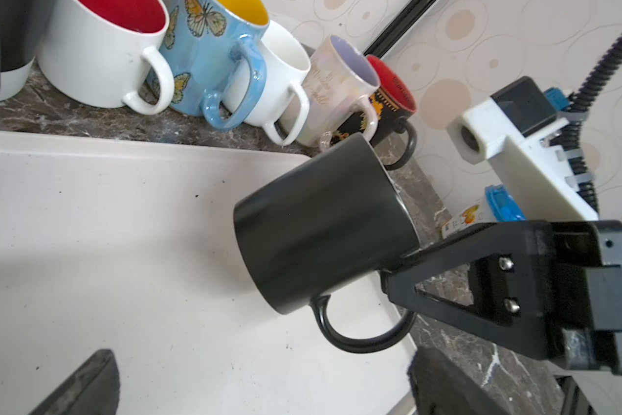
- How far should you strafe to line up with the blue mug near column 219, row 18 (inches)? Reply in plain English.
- The lateral shift required before the jaws line up with the blue mug near column 219, row 18 is 1.4 in left.
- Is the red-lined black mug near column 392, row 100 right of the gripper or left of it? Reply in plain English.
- Relative to the end effector, the red-lined black mug near column 392, row 100 falls on the right.
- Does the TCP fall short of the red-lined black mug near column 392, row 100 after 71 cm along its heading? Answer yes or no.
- No
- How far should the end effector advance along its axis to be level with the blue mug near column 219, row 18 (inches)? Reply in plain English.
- The approach depth from the fingertips to the blue mug near column 219, row 18 is about 9.3 in.
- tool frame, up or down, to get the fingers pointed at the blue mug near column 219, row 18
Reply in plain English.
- For pointing at the blue mug near column 219, row 18, the required vertical shift in gripper coordinates is up.
